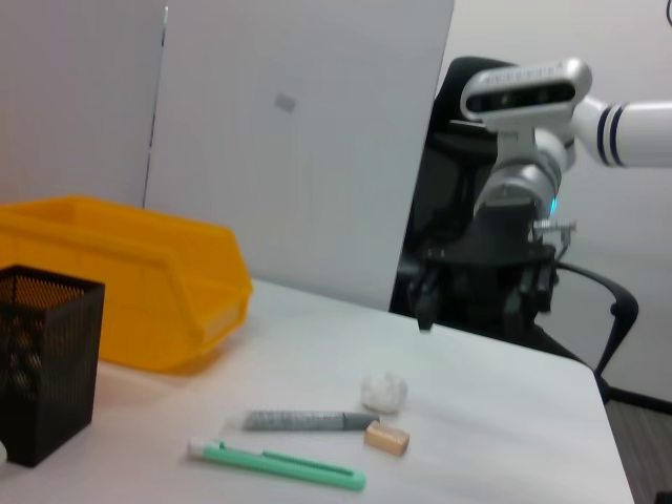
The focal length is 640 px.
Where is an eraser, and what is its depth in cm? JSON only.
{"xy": [385, 438], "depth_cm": 50.7}
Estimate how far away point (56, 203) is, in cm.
64.8
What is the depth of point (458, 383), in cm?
67.5
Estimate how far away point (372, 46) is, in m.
0.863
